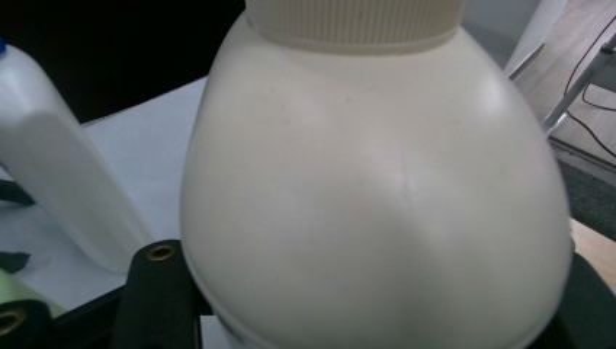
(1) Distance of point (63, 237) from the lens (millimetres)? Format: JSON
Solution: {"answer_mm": 331}
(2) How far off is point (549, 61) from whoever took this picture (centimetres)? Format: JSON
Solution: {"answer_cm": 181}
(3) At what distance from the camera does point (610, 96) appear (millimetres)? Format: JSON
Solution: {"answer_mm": 1601}
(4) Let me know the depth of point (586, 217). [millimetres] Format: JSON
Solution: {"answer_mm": 1128}
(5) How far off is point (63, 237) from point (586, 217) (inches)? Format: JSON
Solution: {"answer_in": 59}
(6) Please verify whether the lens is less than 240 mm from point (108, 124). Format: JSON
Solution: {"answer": false}
